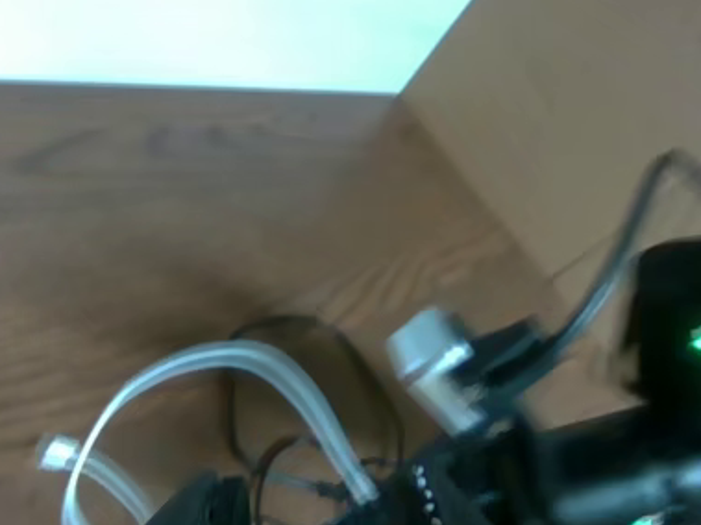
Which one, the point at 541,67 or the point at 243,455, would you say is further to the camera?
the point at 541,67

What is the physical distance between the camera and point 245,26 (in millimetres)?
691

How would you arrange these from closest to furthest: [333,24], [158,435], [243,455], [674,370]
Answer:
1. [674,370]
2. [158,435]
3. [243,455]
4. [333,24]

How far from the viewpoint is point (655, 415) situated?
24.2 centimetres

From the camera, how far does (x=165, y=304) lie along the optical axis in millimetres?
500

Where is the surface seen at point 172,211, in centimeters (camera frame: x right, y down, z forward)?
(-17.1, -4.9, 57.3)

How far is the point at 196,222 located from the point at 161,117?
147mm

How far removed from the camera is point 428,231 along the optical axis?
0.83 m

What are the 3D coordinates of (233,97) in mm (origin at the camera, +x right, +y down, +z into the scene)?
(-147, -207, 757)

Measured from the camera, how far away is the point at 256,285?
575 millimetres

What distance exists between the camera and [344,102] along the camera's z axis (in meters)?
0.93

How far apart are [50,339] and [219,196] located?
250mm

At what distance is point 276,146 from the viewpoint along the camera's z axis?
745 millimetres

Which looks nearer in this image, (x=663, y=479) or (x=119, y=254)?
(x=663, y=479)

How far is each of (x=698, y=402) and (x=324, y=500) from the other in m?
0.32

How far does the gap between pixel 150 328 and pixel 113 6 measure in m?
0.31

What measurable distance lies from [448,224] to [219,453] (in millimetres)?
540

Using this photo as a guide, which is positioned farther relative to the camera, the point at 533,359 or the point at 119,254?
the point at 119,254

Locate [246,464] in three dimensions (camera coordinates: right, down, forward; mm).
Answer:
(-80, 156, 452)

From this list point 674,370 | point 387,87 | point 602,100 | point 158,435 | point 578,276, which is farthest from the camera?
point 387,87

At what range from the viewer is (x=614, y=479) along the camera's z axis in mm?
240

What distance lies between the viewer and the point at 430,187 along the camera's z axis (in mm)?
920

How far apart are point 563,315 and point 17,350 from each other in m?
0.76
